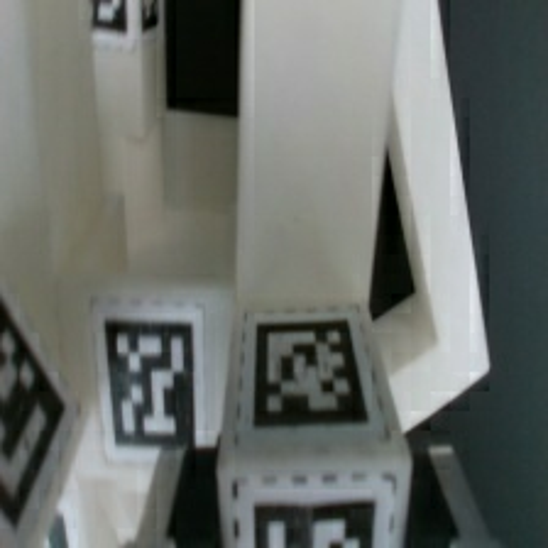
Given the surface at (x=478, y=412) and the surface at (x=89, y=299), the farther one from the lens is the surface at (x=478, y=412).
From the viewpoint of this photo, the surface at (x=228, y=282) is 10.0 centimeters away.
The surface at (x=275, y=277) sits 9.3 centimeters from the camera.
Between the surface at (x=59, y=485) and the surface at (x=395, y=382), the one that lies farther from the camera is the surface at (x=395, y=382).
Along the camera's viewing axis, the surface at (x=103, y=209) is 12.1 centimeters out.
